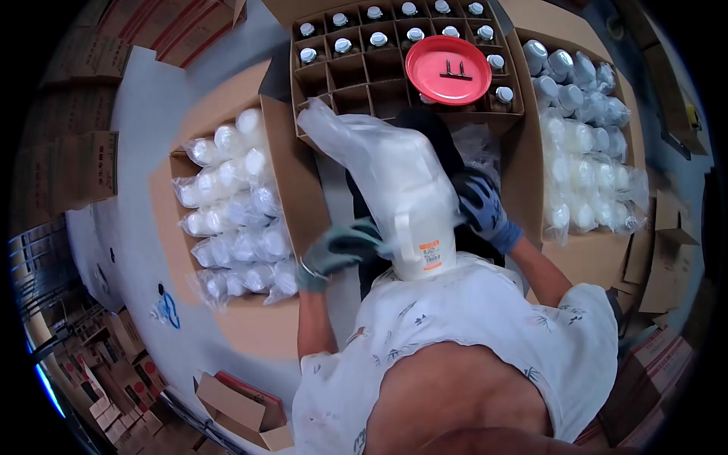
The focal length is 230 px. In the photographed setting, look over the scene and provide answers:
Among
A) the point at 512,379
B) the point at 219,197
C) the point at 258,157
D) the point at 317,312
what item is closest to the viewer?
the point at 512,379

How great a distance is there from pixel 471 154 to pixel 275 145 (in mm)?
612

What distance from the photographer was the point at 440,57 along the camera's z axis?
1.668 ft

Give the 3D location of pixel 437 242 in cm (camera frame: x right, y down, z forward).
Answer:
(11.5, 2.6, 35.4)

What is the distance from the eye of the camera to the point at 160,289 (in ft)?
4.47

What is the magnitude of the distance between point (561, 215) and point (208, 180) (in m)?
1.17

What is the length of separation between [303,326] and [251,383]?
166.3cm

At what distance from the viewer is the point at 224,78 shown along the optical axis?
746 mm

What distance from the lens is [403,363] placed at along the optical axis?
18.8 centimetres

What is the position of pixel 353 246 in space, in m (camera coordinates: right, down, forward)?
(-0.015, 0.028, 0.328)

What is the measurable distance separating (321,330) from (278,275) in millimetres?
426

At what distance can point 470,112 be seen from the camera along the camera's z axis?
0.58m

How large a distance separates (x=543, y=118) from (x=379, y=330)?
0.69 metres

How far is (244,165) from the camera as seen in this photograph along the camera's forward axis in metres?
0.65

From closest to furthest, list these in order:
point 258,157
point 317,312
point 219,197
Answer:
point 317,312
point 258,157
point 219,197

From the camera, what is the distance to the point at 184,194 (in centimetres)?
71.5

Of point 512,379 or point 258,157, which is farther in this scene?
point 258,157

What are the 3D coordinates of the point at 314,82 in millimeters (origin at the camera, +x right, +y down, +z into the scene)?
(-168, -483, 658)

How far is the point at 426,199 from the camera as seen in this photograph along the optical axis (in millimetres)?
298

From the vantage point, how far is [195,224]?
0.74m

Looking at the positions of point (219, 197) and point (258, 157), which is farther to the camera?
point (219, 197)

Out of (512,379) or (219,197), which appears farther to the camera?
(219,197)

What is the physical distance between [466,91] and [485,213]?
1.329 ft
